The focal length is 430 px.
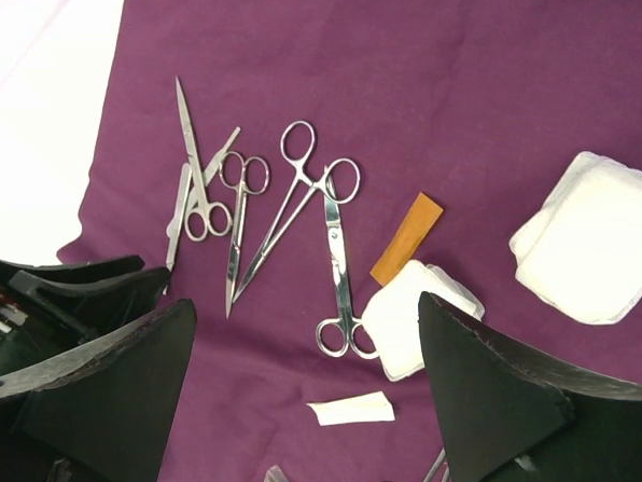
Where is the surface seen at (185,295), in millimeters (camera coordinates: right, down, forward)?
(-121, 49, 379)

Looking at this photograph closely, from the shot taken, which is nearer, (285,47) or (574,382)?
(574,382)

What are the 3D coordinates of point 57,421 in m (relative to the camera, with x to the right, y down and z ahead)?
(-0.045, 0.031, 0.071)

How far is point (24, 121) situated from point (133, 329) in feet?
1.589

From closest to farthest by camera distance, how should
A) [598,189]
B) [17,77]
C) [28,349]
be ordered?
[598,189], [28,349], [17,77]

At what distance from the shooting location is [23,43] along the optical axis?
432mm

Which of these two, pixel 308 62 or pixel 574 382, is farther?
pixel 308 62

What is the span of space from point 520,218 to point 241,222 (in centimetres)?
19.7

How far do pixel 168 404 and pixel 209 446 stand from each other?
0.314m

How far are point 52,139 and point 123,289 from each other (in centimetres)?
24.8

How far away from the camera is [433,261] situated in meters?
0.259

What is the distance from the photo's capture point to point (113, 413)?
9.0cm

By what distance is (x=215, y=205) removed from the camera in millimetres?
339

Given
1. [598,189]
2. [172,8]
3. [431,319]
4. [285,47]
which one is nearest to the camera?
[431,319]

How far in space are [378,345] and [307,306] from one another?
0.064m

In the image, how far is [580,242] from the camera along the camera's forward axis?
20.6 centimetres

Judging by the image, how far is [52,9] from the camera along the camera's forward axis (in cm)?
40.2

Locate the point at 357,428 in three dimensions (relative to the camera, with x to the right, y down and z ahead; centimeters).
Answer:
(2.7, 13.8, 30.9)

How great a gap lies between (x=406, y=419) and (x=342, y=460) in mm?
71

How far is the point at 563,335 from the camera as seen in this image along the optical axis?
0.229 metres

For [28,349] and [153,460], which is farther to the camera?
[28,349]

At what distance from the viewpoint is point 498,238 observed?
0.783ft

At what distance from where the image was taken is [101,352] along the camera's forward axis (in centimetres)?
9.3
